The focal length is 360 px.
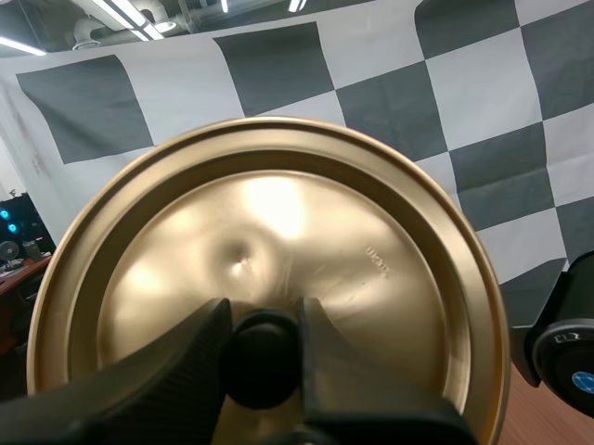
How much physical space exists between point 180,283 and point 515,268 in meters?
0.67

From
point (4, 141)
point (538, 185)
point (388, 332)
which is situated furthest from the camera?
point (538, 185)

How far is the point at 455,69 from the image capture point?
1.939 ft

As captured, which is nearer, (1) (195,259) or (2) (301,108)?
(1) (195,259)

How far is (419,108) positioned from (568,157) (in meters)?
0.27

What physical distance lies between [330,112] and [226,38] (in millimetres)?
204

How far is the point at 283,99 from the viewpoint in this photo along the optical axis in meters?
0.60

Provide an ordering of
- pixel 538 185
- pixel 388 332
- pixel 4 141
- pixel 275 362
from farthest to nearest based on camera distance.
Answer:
pixel 538 185 > pixel 4 141 > pixel 388 332 > pixel 275 362

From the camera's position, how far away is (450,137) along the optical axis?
2.007ft

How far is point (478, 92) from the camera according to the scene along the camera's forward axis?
1.952 feet

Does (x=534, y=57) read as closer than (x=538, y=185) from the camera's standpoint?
Yes

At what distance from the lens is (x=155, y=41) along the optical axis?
0.56m

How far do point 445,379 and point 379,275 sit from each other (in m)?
0.05

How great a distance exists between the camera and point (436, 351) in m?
0.14

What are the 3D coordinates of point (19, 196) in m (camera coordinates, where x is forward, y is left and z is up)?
(3.204, 2.544, 0.231)

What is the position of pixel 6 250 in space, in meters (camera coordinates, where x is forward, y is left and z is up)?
(3.312, 2.750, -0.270)

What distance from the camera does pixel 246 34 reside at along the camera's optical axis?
57.7 cm

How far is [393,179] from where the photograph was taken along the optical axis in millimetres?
147

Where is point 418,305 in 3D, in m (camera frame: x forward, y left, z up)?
(0.145, -0.046, -0.034)

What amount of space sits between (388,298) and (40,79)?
64.8 centimetres

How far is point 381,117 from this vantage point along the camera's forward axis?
0.61m

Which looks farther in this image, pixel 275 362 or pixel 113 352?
pixel 113 352

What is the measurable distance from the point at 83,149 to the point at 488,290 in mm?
628
